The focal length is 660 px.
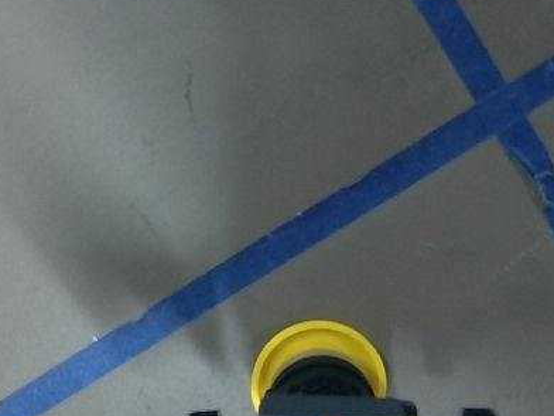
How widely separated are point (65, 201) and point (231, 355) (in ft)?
0.212

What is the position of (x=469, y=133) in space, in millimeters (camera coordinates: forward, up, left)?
(182, 21, -54)

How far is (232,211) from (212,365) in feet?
0.151

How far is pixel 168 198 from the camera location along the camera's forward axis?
0.606ft

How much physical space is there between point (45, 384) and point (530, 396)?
0.143m

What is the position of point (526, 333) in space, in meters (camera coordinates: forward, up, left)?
(0.190, -0.037, -0.073)

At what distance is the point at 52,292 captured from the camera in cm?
18.9

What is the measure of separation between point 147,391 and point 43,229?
56 mm

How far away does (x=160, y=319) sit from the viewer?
19.0 cm

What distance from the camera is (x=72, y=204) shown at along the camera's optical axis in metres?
0.185

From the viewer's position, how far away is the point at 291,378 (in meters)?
0.170

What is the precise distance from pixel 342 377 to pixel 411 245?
1.71 inches

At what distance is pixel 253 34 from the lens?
17.8cm

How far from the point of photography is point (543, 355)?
19.2cm

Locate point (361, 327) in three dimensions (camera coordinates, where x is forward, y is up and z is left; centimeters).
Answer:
(19.0, -3.5, -2.4)

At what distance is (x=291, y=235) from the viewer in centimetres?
18.6

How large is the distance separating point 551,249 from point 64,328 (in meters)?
0.142

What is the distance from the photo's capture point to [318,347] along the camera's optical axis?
0.603 feet
